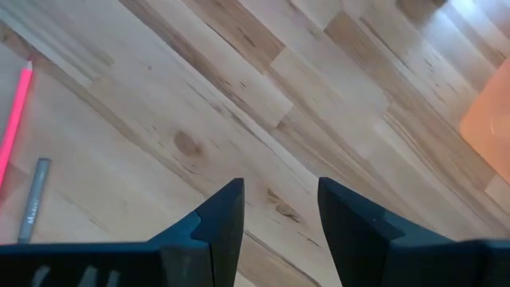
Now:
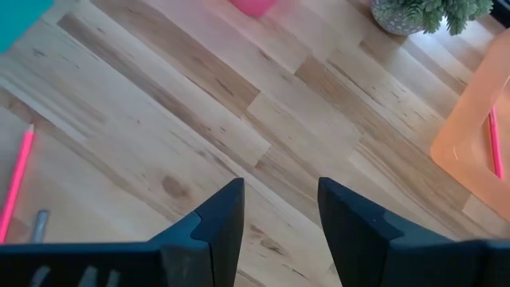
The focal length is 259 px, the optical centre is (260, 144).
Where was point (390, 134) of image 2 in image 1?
[420, 104]
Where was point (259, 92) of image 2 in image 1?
[284, 46]
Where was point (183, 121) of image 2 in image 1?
[200, 72]
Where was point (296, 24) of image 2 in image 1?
out of view
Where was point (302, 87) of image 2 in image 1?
[331, 45]
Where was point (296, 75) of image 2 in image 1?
[325, 32]
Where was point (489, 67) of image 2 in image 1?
out of view
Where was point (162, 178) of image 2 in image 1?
[175, 132]
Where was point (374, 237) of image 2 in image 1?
on the gripper
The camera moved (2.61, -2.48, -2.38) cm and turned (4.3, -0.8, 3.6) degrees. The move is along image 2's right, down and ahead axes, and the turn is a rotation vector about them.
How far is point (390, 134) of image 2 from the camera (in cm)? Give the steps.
In image 1: (420, 104)
Lens distortion: small
Without the rotation = (420, 104) rotated by (-4.3, 0.8, -3.6) degrees = (421, 113)
Shift in x = 421 − 390 = 31 px
Pixels from centre = 421 − 260 = 161 px
Depth = (focal length × move right − pixels from centre × move ahead) ÷ shift = (259 × 2.61 − 161 × (-2.38)) ÷ 31 = (675.99 − (-383.18)) ÷ 31 = 1059.17 ÷ 31 = 34.2 cm
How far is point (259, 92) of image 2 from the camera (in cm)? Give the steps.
In image 1: (284, 46)
Lens distortion: small
Without the rotation = (284, 46) rotated by (-4.3, 0.8, -3.6) degrees = (282, 66)
Shift in y = 66 − 92 = -26 px
Pixels from centre = 66 − 144 = -78 px
Depth = (focal length × move down − pixels from centre × move ahead) ÷ shift = (259 × (-2.48) − (-78) × (-2.38)) ÷ (-26) = (-642.32 − 185.64) ÷ (-26) = -827.96 ÷ (-26) = 31.8 cm
